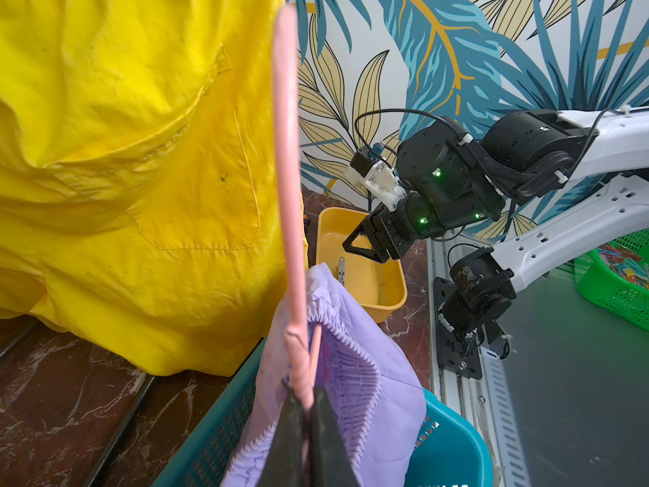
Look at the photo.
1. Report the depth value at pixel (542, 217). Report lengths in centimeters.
71.9
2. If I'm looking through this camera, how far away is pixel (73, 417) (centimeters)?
30.4
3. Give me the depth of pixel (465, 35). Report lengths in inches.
21.3
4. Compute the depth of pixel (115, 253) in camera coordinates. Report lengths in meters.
0.279
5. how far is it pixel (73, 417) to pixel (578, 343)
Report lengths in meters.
0.853
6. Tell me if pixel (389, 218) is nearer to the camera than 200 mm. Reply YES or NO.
NO
